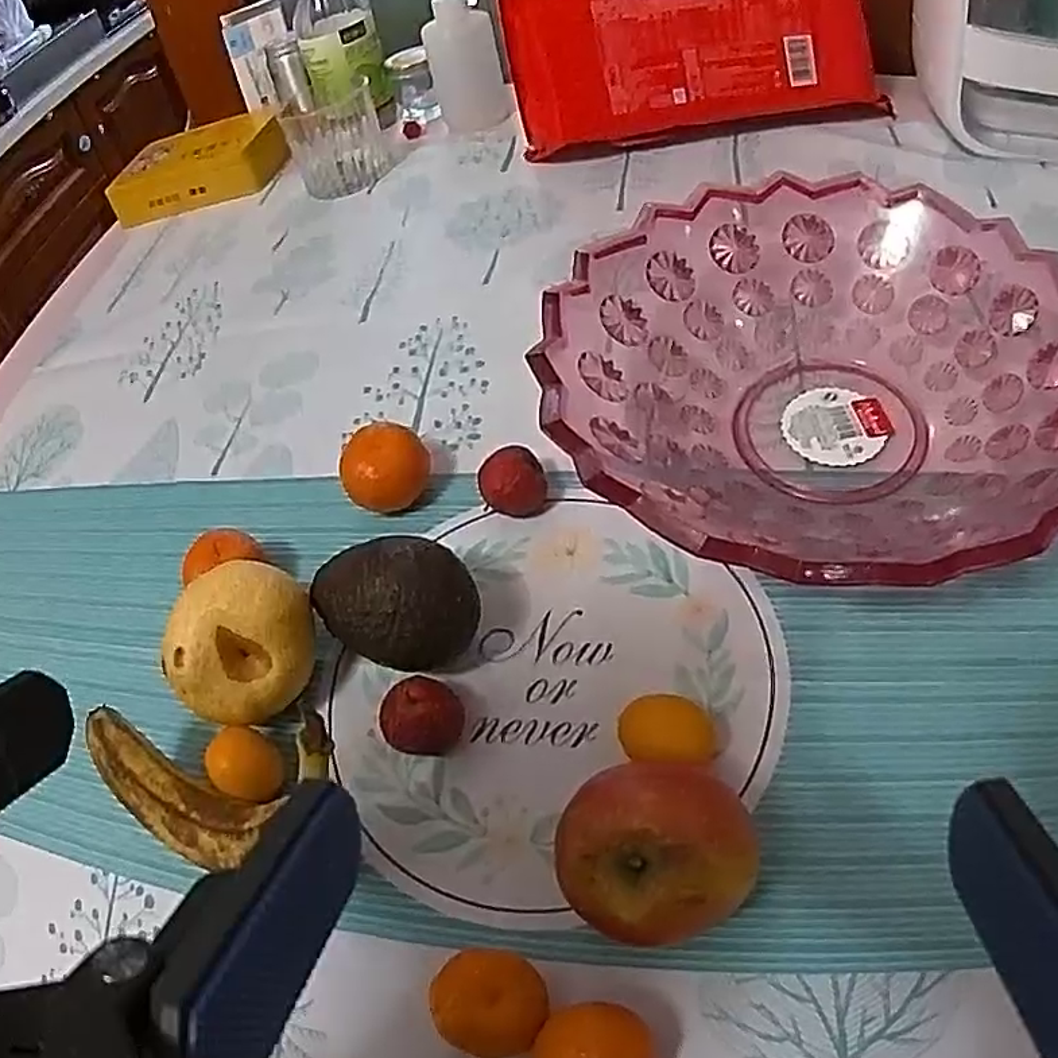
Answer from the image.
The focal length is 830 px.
Prompt: Want the pink plastic bowl located at <834, 383> farther from the image centre? Push it from which side, left or right?
Response: Left

Prompt: Numbering the items starting from the image's left edge, which gets number 1, the avocado or the red apple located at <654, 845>?
Response: The avocado

Prompt: In a swap of the red apple and the tangerine located at <483, 998>, is the red apple's trip across the image toward the left or right?
Response: Left

Prompt: Would the pink plastic bowl located at <834, 383> be on the left or right hand side of a person looking over the camera's shoulder?
Response: Right

